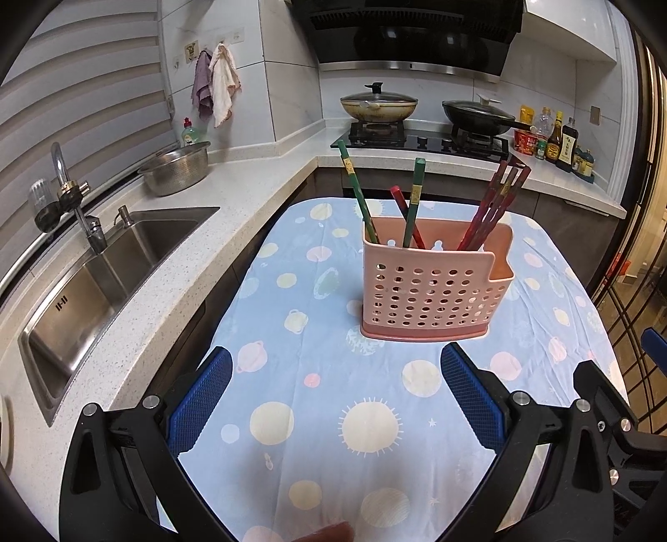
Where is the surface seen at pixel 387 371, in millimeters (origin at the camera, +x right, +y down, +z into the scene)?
(64, 122, 287)

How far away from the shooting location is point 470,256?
225mm

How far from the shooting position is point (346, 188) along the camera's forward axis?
0.848m

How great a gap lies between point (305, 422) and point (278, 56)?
40.23 inches

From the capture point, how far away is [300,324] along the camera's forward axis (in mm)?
349

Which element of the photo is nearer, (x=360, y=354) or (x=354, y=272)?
(x=360, y=354)

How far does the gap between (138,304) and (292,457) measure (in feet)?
1.024

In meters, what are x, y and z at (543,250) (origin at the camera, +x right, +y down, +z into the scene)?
(0.474, -0.045, 0.438)

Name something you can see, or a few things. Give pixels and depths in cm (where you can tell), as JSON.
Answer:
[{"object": "pink perforated utensil holder", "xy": [434, 288], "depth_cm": 25.8}, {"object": "blue patterned tablecloth", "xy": [316, 417], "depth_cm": 25.1}, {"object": "steel bowl", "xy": [176, 169], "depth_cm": 63.7}, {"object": "steel sink", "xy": [95, 284]}]

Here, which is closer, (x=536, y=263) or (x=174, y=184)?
(x=536, y=263)

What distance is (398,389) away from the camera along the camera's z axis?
0.882 feet

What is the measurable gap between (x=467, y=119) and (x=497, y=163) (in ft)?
0.713

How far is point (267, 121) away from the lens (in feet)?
2.423

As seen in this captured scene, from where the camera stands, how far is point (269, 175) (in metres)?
0.666

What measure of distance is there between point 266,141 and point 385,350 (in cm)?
79.2

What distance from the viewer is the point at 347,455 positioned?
0.705 ft

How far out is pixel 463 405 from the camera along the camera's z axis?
8.3 centimetres

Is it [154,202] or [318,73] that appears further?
[318,73]
